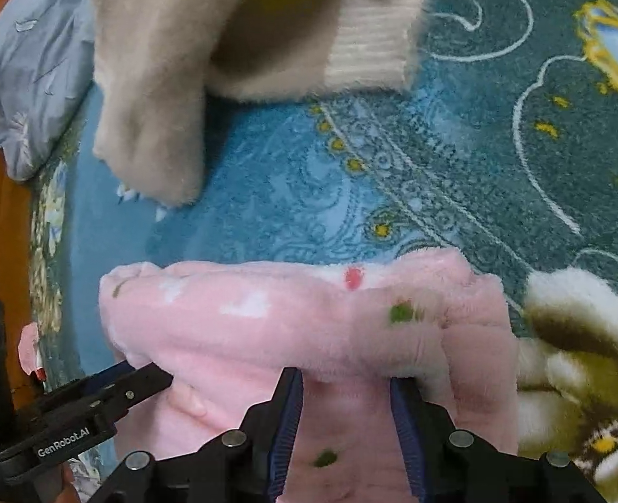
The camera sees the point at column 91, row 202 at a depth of 15.7 inches.
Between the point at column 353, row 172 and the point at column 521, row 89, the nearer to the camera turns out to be the point at column 521, row 89.
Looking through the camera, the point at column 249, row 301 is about 4.9 inches away.
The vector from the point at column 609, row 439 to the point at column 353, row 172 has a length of 7.5 inches.
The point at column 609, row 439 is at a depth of 3.3 inches.
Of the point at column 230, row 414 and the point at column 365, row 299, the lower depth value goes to the point at column 365, row 299.
